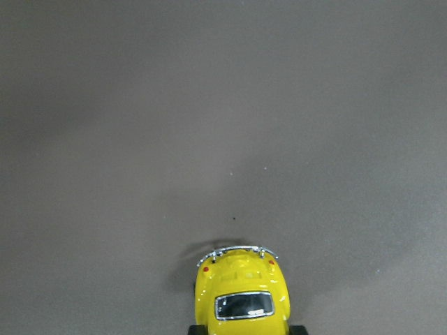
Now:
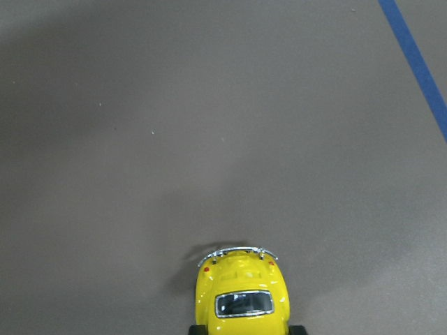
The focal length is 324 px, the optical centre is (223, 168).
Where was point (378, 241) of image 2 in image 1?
[390, 103]
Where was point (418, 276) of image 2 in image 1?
[427, 136]
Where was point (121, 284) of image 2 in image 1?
[143, 135]
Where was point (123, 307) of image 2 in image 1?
[145, 156]
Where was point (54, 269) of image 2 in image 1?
[79, 120]
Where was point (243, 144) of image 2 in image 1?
[262, 10]
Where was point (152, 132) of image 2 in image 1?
out of view
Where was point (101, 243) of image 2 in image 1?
[124, 97]
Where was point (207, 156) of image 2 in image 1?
[227, 20]
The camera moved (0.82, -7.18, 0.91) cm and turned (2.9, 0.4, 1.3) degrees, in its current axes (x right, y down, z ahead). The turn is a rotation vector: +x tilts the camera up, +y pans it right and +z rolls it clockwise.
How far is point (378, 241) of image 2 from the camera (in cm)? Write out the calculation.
Match in image 1: (390, 103)
Lens distortion: small
Corrected for the turn = (390, 103) rotated by (-2.9, -0.4, -1.3) degrees = (384, 116)
Shift in y = 116 - 241 = -125 px
Pixels from centre = 116 - 168 = -52 px
Depth = (focal length * move down - pixels from centre * move ahead) / shift = (324 * (-7.18) - (-52) * 0.91) / (-125) = (-2326.32 - (-47.32)) / (-125) = -2279 / (-125) = 18.2 cm
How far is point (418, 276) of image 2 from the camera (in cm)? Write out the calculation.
Match in image 1: (427, 136)
Lens distortion: small
Corrected for the turn = (427, 136) rotated by (-2.9, -0.4, -1.3) degrees = (422, 148)
Shift in y = 148 - 276 = -128 px
Pixels from centre = 148 - 168 = -20 px
Depth = (focal length * move down - pixels from centre * move ahead) / shift = (324 * (-7.18) - (-20) * 0.91) / (-128) = (-2326.32 - (-18.2)) / (-128) = -2308.12 / (-128) = 18.0 cm
